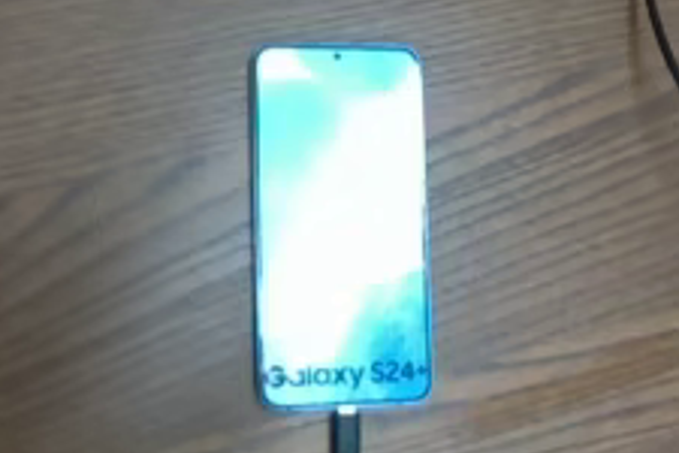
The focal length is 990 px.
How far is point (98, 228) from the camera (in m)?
0.418
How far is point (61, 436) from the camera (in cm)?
40.5
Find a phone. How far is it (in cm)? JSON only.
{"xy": [345, 339], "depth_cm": 42.4}
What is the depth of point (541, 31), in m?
0.468
